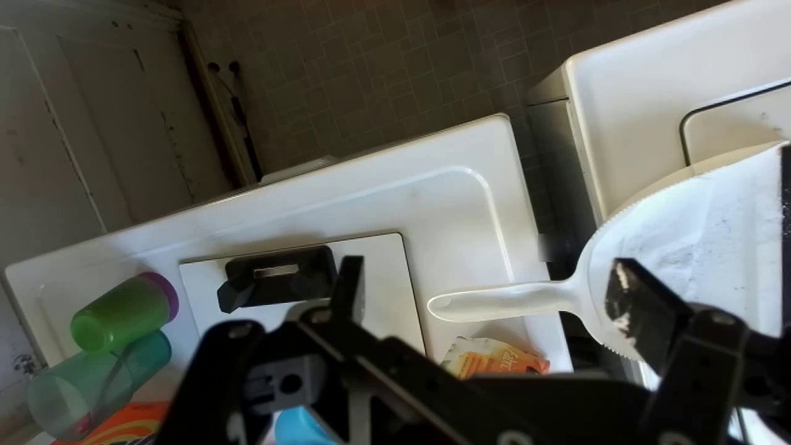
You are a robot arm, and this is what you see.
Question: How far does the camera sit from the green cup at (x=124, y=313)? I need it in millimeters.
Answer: around 547 mm

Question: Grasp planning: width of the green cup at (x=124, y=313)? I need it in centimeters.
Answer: around 6.9 cm

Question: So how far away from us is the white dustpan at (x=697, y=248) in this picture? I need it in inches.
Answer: around 17.3 in

